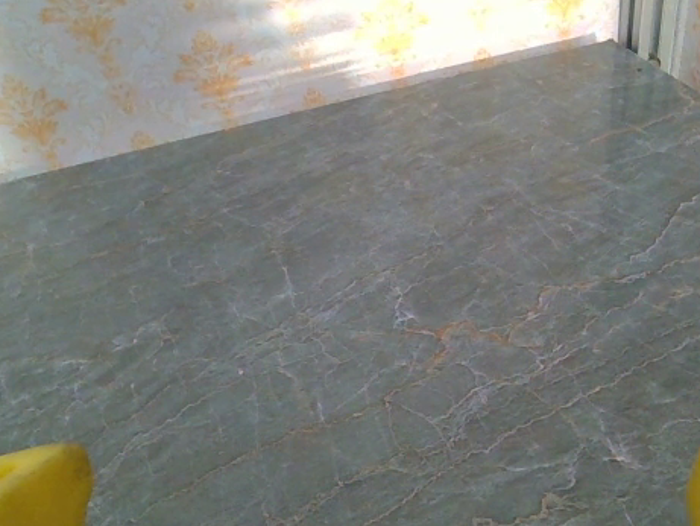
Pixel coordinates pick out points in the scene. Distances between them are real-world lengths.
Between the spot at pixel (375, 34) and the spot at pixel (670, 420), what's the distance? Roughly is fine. About 36 centimeters.
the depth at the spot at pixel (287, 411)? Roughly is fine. About 23 centimeters.
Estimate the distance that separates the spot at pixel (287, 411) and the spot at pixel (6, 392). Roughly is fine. About 13 centimeters.
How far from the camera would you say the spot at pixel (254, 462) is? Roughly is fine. About 22 centimeters.
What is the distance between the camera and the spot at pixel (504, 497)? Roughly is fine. About 19 centimeters.
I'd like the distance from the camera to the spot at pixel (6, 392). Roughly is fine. About 27 centimeters.
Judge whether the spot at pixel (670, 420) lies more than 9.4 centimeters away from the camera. Yes.
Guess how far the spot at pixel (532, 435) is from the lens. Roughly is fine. About 20 centimeters.
